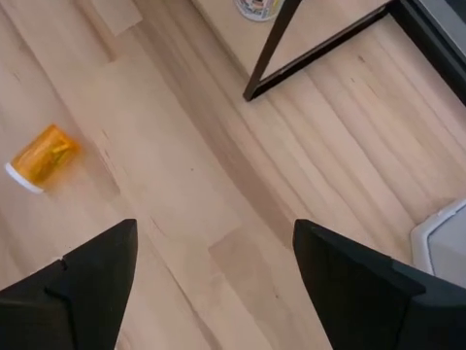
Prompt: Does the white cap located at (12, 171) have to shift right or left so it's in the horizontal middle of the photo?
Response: Right.

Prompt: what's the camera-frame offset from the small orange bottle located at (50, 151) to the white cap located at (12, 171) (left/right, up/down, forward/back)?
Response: Left: 3.2cm, then down: 2.2cm, then back: 1.7cm.

